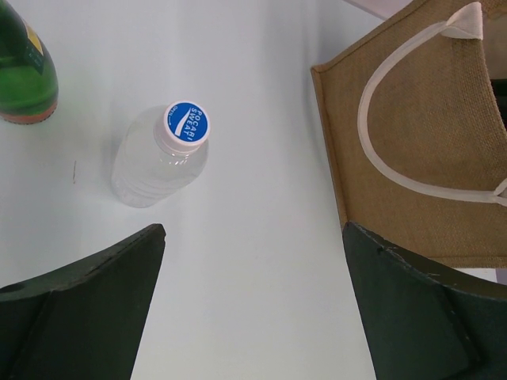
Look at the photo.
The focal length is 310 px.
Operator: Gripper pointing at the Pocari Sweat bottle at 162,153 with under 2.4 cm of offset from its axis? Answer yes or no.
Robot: No.
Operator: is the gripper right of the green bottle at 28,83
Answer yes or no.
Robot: Yes.
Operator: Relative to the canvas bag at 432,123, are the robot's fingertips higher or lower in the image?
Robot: Lower.
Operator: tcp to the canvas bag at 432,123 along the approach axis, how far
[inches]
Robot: 7 in.
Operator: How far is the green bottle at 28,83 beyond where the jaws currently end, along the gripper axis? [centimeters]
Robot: 14 cm.
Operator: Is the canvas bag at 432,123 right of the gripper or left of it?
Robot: Right.
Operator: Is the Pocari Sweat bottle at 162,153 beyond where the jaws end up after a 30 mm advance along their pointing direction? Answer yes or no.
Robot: Yes.
